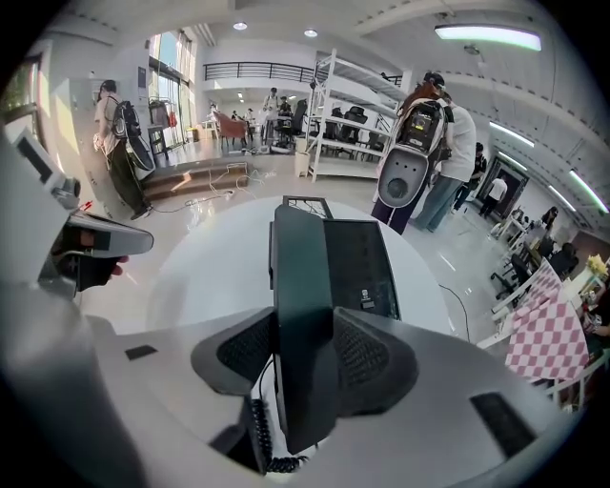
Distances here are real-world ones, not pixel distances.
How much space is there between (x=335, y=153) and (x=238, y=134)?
2308 millimetres

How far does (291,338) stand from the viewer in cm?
7.8

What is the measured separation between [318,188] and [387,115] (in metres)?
2.31

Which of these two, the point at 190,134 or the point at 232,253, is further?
the point at 190,134

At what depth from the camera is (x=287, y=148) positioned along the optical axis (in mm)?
2454

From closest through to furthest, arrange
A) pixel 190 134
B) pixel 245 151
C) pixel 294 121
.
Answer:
pixel 245 151, pixel 294 121, pixel 190 134

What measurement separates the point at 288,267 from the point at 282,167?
2.81 meters

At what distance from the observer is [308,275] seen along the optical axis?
0.09m

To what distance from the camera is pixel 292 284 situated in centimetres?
8.8

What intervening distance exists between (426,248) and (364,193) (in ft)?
4.21

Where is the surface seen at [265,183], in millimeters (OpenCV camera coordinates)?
(-607, -875, 2062)

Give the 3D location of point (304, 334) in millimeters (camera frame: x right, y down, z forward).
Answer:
(-1, 58, 81)

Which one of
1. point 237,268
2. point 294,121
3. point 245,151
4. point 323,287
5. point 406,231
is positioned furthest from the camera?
point 294,121

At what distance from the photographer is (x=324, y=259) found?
0.322 ft

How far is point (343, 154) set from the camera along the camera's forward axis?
10.689 ft

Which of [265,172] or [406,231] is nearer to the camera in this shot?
[406,231]

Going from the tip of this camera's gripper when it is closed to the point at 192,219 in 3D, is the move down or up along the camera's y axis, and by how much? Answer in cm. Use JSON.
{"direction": "up", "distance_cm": 28.7}

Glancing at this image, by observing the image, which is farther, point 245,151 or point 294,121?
point 294,121

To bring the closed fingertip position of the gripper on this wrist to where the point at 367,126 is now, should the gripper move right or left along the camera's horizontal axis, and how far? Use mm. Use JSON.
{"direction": "right", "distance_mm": 1002}

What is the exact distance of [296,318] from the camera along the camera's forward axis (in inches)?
3.25

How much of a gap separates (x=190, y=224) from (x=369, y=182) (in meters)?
3.11

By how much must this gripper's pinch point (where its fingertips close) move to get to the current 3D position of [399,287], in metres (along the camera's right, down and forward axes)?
(0.166, 0.025, 0.107)

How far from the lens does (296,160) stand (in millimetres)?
2306

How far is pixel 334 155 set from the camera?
3146 millimetres

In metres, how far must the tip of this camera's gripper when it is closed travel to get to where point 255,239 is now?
0.18

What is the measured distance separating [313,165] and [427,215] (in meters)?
2.00

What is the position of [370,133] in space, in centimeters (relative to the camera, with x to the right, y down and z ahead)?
(155.5, -258.3, 283.9)
